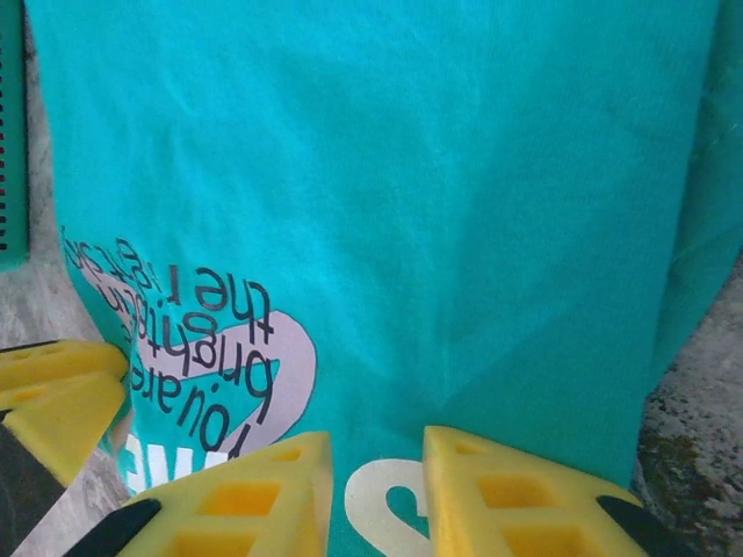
Q: fingertips to the teal t-shirt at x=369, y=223 under 3 centimetres? Write 1 for yes and 0 for no.
A: 0
